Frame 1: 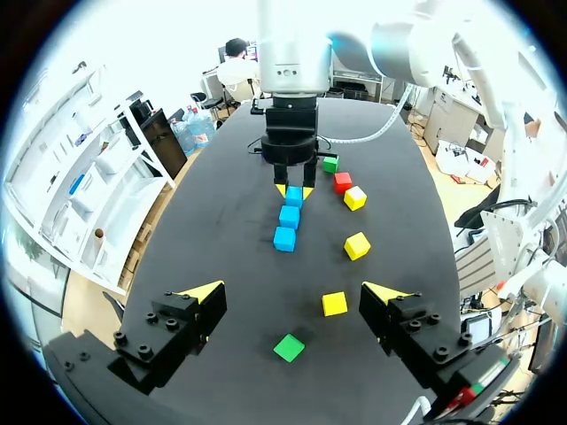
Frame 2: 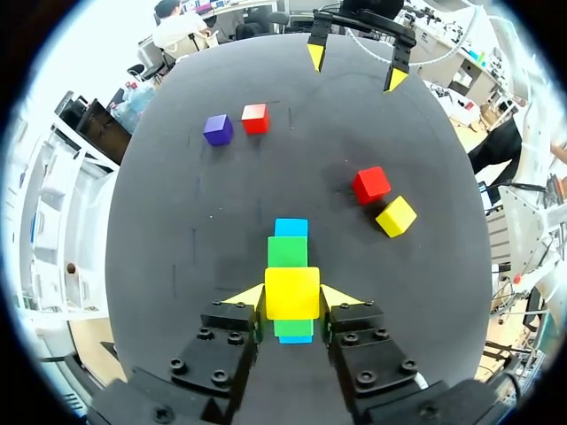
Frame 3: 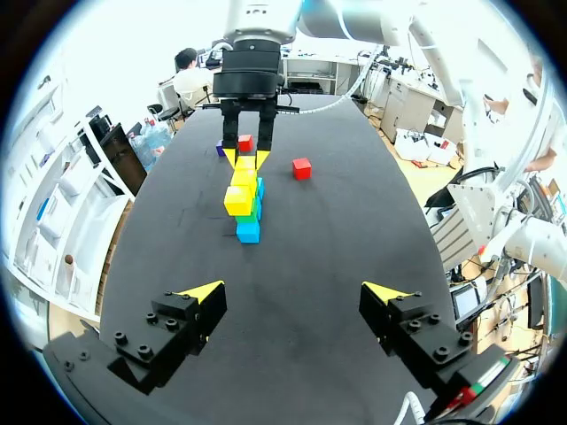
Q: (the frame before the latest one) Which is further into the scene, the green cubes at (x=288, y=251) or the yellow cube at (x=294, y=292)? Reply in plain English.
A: Of the pair the green cubes at (x=288, y=251) and the yellow cube at (x=294, y=292), the one farther out is the green cubes.
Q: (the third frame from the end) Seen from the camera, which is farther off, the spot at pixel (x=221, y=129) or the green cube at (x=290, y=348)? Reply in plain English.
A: Between the spot at pixel (x=221, y=129) and the green cube at (x=290, y=348), the greater distance from the camera belongs to the spot at pixel (x=221, y=129).
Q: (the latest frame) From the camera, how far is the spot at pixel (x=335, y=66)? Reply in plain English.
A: The camera's distance to the spot at pixel (x=335, y=66) comes out to 193.6 cm.
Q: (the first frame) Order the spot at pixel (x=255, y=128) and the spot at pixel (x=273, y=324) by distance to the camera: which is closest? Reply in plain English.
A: Of the spot at pixel (x=273, y=324) and the spot at pixel (x=255, y=128), the one nearer the lens is the spot at pixel (x=273, y=324).
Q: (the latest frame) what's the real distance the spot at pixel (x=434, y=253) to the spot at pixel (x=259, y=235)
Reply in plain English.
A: Measured point to point, the spot at pixel (x=434, y=253) and the spot at pixel (x=259, y=235) are 32.6 cm apart.
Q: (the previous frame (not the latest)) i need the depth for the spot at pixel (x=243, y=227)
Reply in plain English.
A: Seen from the camera, the spot at pixel (x=243, y=227) lies at a depth of 20.7 cm.
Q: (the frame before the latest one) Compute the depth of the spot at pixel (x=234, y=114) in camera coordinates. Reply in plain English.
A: Looking through the camera, the spot at pixel (x=234, y=114) is about 25.5 cm away.
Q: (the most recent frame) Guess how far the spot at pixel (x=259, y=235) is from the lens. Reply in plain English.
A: The picture puts the spot at pixel (x=259, y=235) at a depth of 30.5 cm.
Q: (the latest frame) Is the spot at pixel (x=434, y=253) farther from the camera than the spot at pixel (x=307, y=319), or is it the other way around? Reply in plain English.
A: Between the spot at pixel (x=434, y=253) and the spot at pixel (x=307, y=319), the one lying at greater depth is the spot at pixel (x=434, y=253).
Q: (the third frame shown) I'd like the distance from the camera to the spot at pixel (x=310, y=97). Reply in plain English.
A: The z-distance from the camera to the spot at pixel (x=310, y=97) is 66.8 cm.
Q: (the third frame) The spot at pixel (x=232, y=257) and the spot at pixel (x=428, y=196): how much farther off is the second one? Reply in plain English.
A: The difference in camera distance, the spot at pixel (x=428, y=196) minus the spot at pixel (x=232, y=257), is 109.4 cm.
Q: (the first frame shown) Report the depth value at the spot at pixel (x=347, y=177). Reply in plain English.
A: The camera sees the spot at pixel (x=347, y=177) at a depth of 36.3 cm.
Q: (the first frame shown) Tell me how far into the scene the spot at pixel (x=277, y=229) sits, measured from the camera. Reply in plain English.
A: The camera is separated from the spot at pixel (x=277, y=229) by 31.4 cm.
